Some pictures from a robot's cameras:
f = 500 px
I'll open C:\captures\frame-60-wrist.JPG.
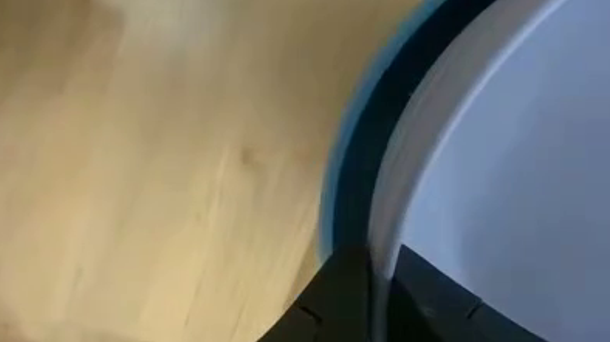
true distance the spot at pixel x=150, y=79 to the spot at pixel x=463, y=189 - 4.5 in.
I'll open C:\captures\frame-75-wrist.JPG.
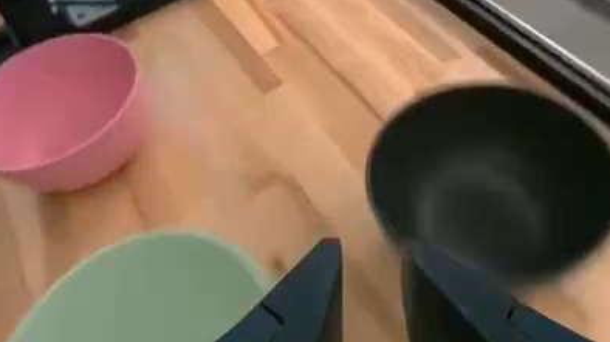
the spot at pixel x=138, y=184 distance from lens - 17.2 in.
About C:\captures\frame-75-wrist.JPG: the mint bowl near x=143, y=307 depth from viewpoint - 10.8 in.
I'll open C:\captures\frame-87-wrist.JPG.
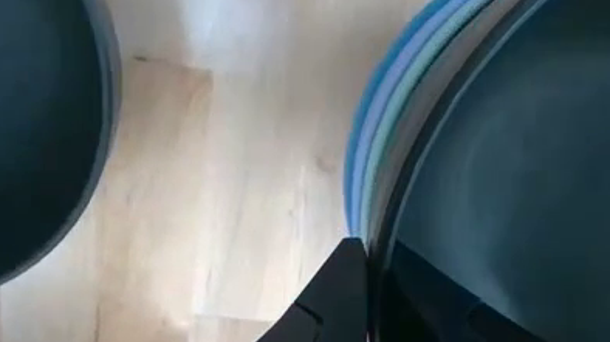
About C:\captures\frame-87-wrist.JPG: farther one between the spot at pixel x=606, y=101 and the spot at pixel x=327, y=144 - The spot at pixel x=327, y=144.
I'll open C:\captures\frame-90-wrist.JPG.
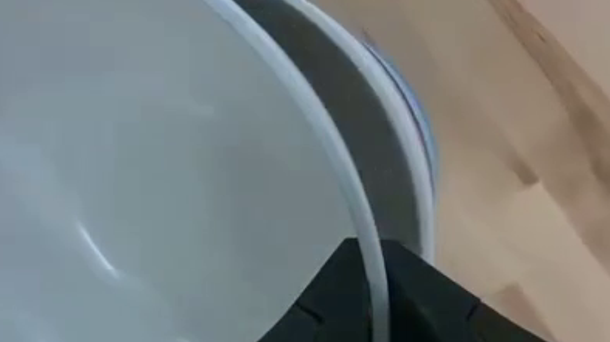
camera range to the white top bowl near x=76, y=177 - 5.5 in.
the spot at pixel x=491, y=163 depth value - 11.2 in.
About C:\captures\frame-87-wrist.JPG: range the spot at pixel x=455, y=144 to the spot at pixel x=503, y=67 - 0.9 in.
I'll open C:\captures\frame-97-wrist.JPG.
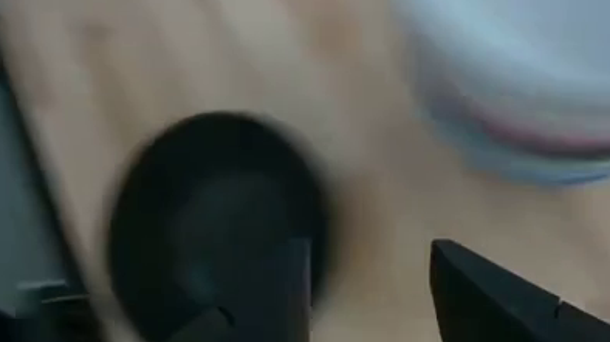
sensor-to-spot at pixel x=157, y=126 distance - 15.8 in.
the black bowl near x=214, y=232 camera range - 13.8 in.
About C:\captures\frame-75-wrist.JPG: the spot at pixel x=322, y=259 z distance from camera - 3.6 in.
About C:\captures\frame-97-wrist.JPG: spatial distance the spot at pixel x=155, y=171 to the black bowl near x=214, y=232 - 2.3 in.
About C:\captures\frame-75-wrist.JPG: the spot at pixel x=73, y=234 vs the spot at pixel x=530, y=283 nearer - The spot at pixel x=530, y=283.
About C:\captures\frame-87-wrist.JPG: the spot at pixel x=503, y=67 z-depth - 4.9 in.
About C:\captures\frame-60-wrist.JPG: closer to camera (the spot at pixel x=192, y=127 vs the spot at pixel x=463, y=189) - The spot at pixel x=463, y=189.
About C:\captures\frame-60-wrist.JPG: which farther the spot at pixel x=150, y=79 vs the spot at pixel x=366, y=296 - The spot at pixel x=150, y=79.
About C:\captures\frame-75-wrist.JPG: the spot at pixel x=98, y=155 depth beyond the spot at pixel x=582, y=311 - 3.5 in.
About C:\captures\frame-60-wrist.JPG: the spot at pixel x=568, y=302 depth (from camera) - 4.9 in.
